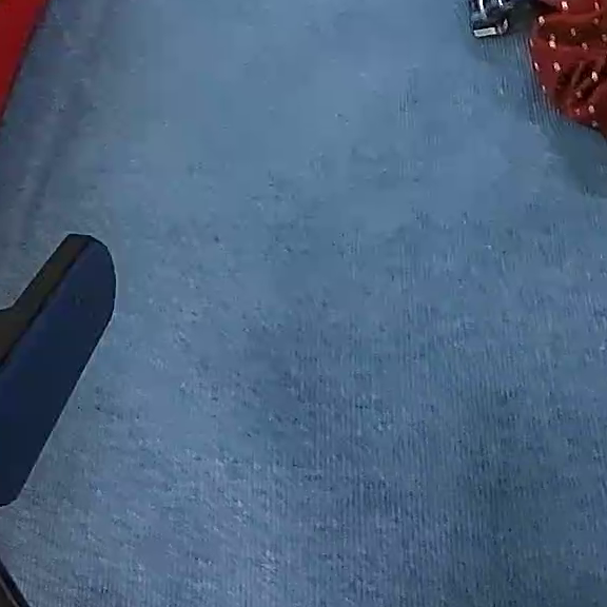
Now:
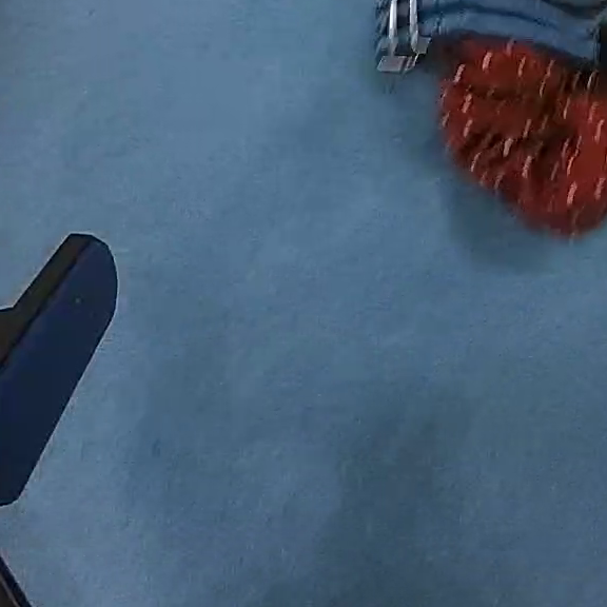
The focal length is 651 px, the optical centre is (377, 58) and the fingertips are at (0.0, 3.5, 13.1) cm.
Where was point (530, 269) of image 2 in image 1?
out of view
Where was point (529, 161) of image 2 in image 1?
out of view
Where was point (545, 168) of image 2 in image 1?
out of view
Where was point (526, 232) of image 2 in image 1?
out of view
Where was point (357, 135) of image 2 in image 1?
[461, 96]
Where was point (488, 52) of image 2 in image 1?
out of view
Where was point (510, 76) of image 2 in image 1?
[588, 17]
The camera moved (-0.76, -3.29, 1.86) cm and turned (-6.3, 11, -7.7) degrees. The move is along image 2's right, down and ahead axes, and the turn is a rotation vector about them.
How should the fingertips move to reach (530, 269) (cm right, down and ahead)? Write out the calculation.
Match in image 1: out of view, so can't triangulate
Depth by eye: about 17.7 cm
Right of the camera: about 4.4 cm
Down from the camera: about 6.1 cm
From the fingertips = (right, down, depth) - fingertips = (4.4, 6.1, 17.7) - (0.0, 3.5, 13.1) = (4.4, 2.6, 4.6) cm
Between the fingers? no
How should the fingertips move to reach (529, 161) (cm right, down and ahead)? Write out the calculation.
Match in image 1: out of view, so can't triangulate
Depth by eye: about 17.2 cm
Right of the camera = (x - centre x) * depth / focal length = (529 - 377) * 17.2 / 651 = 4.0 cm
Down from the camera = (y - centre y) * depth / focal length = (161 - 58) * 17.2 / 651 = 2.7 cm
From the fingertips = (right, down, depth) - fingertips = (4.0, 2.7, 17.2) - (0.0, 3.5, 13.1) = (4.0, -0.8, 4.1) cm
Between the fingers? no
